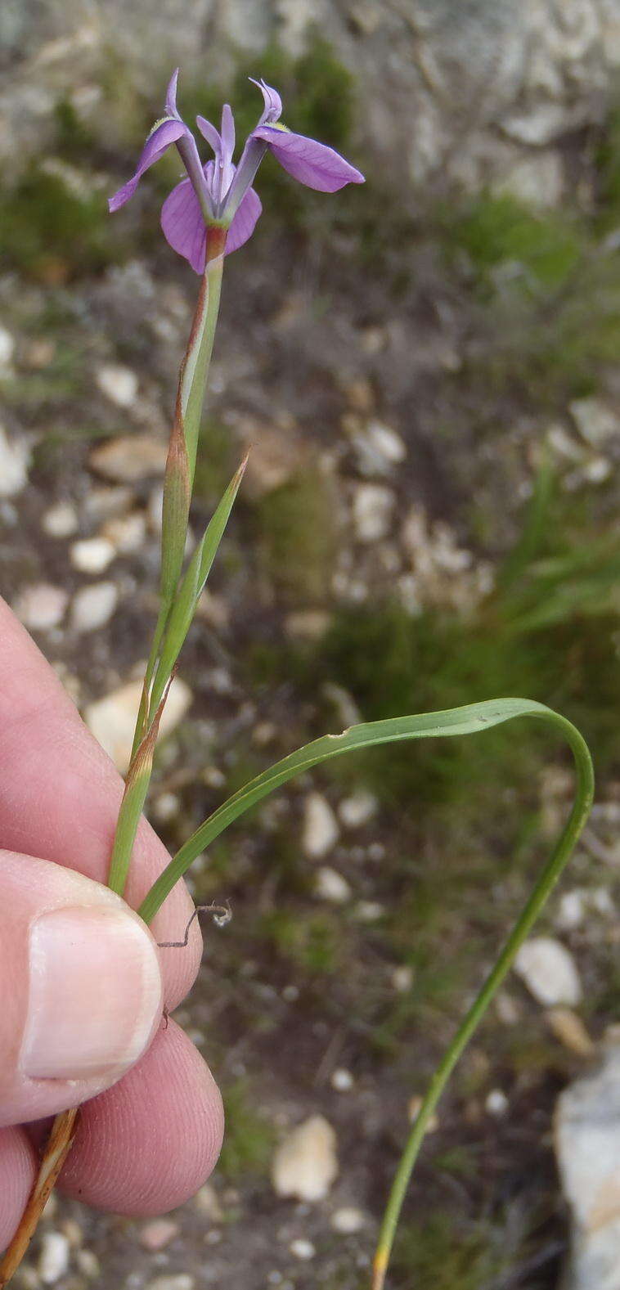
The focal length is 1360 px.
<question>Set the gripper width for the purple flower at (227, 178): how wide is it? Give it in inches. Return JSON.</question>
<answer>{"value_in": 0.8}</answer>
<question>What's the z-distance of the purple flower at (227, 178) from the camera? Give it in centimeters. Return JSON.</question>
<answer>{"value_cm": 11.6}</answer>
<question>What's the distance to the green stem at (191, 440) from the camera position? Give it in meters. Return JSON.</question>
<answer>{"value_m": 0.115}</answer>
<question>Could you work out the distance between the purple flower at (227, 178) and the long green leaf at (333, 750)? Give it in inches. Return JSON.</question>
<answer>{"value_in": 1.9}</answer>
